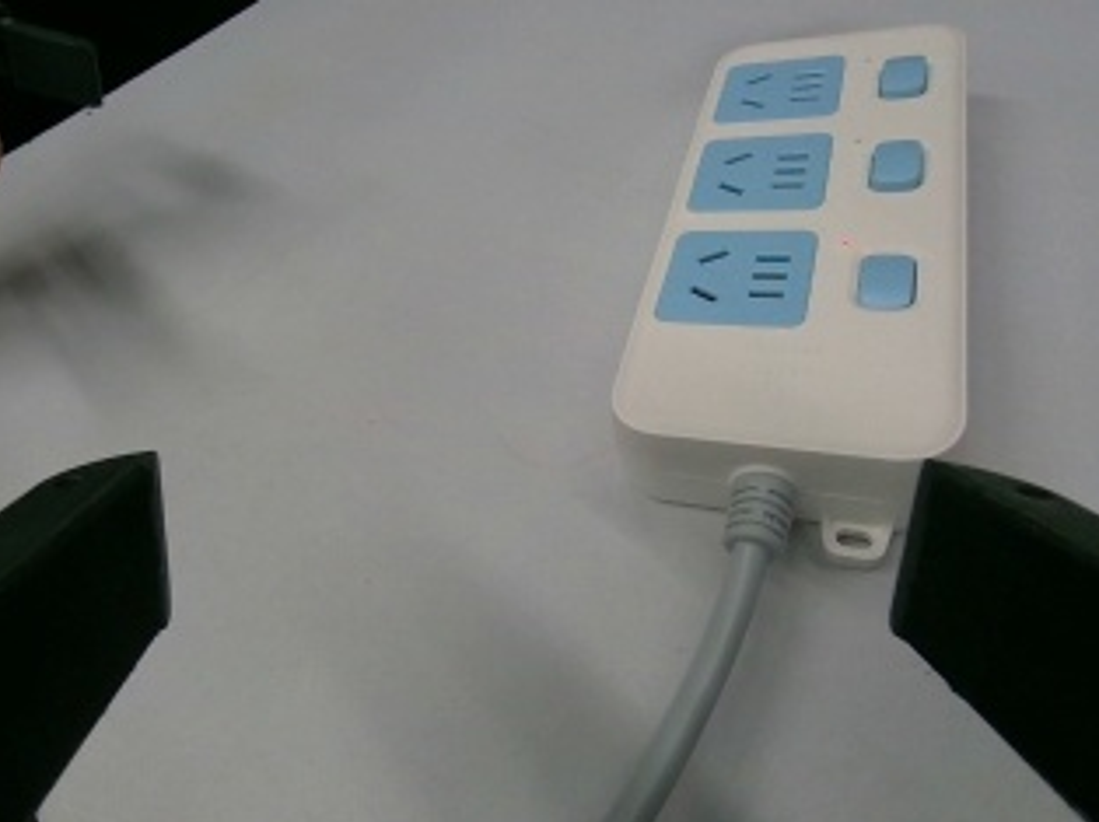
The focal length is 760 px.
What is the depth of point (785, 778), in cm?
14.1
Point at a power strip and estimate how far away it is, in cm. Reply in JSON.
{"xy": [792, 358], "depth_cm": 16.5}
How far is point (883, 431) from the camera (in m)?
0.149
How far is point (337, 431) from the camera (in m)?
0.239
